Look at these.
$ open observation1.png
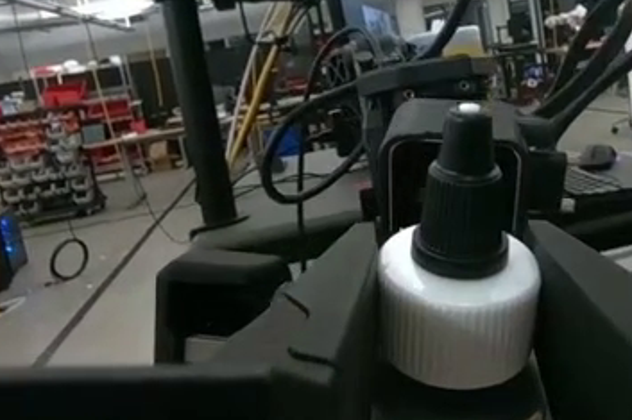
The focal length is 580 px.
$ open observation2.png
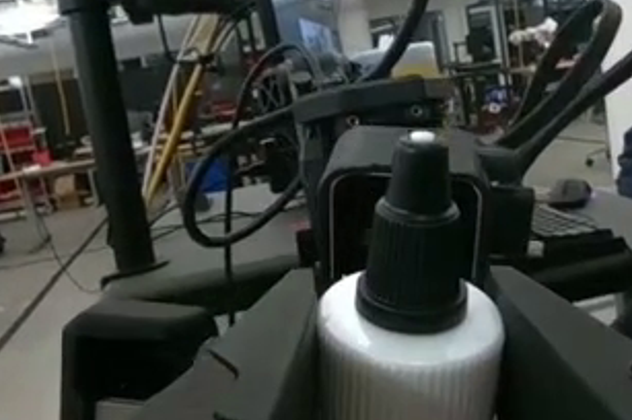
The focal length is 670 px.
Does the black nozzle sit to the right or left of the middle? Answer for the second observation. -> right
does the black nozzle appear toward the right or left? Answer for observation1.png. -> right
